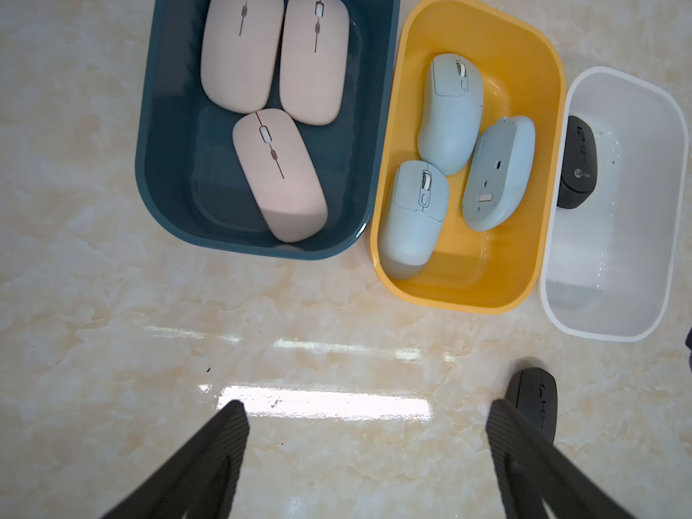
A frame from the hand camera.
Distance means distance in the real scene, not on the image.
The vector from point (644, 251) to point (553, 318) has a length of 159 millimetres.
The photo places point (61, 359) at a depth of 260 millimetres.
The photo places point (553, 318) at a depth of 256 millimetres.
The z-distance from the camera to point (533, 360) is 329 millimetres.
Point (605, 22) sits 328 millimetres from the camera.
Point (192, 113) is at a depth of 256 millimetres.
